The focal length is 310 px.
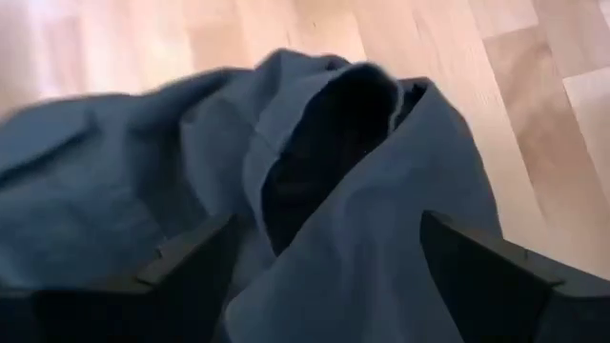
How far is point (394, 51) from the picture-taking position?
0.262m

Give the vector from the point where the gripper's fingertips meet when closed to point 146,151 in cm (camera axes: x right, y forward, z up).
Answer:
(-11.8, 9.8, 3.1)

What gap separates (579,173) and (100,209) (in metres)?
0.348

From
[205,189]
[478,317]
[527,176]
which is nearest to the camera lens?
[478,317]

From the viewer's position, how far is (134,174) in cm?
20.4

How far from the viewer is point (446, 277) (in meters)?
0.092

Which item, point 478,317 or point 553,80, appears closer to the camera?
point 478,317

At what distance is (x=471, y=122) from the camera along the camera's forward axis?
0.248 m

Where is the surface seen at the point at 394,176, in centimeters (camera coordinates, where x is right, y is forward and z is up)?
(4.6, 16.2, -0.3)

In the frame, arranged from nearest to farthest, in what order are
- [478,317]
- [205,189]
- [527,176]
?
[478,317], [205,189], [527,176]

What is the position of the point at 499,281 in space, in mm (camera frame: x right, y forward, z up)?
(45, 71, -26)

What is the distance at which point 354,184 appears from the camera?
0.515 feet

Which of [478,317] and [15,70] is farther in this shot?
[15,70]

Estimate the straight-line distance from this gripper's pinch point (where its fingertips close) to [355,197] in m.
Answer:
0.051

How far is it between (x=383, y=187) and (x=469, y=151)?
0.184 feet

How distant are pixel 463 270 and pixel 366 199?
3.06 inches

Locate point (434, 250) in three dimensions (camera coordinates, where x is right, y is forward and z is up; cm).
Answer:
(4.2, 10.0, -2.6)

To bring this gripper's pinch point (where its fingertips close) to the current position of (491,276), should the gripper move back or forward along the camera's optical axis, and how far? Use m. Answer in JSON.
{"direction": "back", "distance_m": 0.036}

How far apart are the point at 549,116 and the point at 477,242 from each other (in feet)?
0.756

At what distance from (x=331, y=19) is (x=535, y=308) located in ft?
0.870

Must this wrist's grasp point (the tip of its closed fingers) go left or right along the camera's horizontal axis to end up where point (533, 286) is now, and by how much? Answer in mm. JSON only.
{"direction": "right", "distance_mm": 35}

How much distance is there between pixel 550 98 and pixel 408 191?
174 millimetres

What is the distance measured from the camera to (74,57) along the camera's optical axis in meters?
0.292

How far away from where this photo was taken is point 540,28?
9.86 inches

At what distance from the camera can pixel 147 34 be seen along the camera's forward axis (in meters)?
0.288

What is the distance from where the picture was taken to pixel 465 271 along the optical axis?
0.083 m
